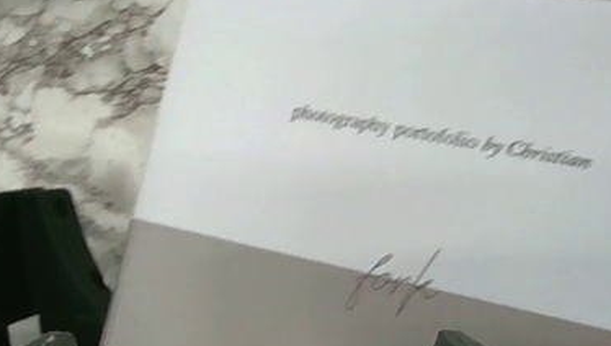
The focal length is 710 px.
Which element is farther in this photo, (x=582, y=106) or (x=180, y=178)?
(x=180, y=178)

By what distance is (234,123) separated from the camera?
0.215 meters

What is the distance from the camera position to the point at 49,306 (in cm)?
26.1

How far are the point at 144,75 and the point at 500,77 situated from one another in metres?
0.215

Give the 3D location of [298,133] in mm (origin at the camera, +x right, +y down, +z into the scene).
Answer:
(-2, -11, 207)

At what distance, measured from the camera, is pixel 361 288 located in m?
0.193

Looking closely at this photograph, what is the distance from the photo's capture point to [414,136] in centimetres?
19.6

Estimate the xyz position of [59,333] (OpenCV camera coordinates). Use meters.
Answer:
(-0.049, 0.032, 0.138)

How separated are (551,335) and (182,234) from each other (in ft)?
0.355

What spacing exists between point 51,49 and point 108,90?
0.192ft

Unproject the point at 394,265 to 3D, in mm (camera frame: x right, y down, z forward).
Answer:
(24, 25, 191)

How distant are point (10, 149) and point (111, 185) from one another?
0.089m

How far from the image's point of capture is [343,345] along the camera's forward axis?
193mm

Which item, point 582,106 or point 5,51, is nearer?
point 582,106

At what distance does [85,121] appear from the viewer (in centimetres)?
37.3

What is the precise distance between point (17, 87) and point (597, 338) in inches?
13.70

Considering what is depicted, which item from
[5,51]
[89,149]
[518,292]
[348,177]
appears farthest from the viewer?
[5,51]

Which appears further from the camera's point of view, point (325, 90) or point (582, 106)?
point (325, 90)

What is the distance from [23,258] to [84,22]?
0.172 meters

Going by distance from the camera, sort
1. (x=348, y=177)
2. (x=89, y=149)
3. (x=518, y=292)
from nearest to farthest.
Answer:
(x=518, y=292) → (x=348, y=177) → (x=89, y=149)

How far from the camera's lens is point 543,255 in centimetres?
17.9

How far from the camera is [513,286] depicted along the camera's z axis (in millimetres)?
180

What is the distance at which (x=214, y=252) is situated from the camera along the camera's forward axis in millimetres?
209
